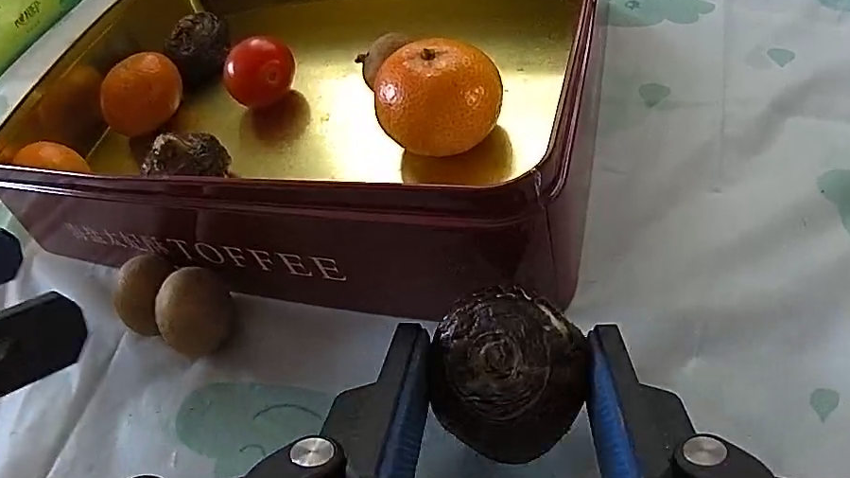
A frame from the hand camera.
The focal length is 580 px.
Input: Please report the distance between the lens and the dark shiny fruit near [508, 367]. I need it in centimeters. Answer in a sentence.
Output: The z-distance from the camera to the dark shiny fruit near [508, 367] is 10.7 cm.
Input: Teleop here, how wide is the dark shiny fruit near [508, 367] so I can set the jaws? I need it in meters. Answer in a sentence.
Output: Measured across, the dark shiny fruit near [508, 367] comes to 0.032 m.
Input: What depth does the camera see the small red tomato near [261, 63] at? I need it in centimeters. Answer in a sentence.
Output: The distance from the camera to the small red tomato near [261, 63] is 21.5 cm.
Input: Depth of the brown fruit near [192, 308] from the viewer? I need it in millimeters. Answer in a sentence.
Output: The brown fruit near [192, 308] sits 141 mm from the camera.
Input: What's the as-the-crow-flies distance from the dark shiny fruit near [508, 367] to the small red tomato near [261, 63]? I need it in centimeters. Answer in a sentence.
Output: The dark shiny fruit near [508, 367] and the small red tomato near [261, 63] are 16.9 cm apart.
